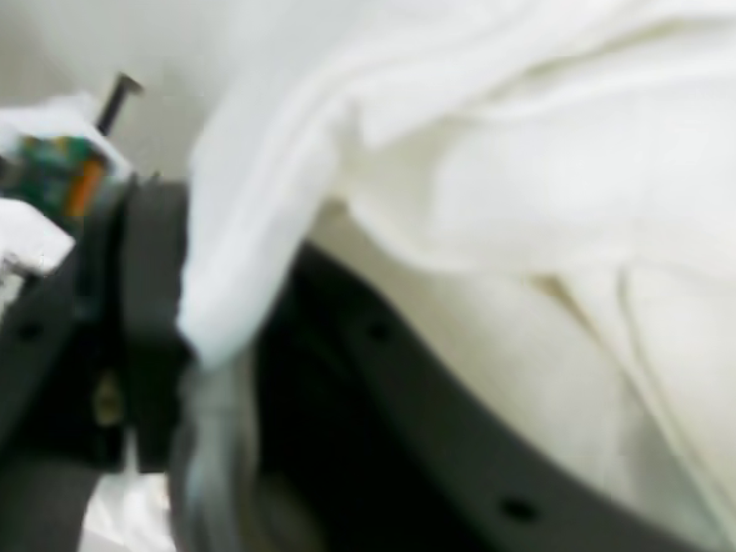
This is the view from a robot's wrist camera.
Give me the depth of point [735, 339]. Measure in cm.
Approx. 20.4 cm.
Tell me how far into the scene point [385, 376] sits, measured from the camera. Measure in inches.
Approx. 3.1 in.
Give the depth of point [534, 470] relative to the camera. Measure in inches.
Approx. 2.7 in.
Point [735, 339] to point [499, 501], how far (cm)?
Approx. 16.2 cm.
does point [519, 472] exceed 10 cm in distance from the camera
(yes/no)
No.
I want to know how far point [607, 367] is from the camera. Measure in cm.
Approx. 20.5 cm.
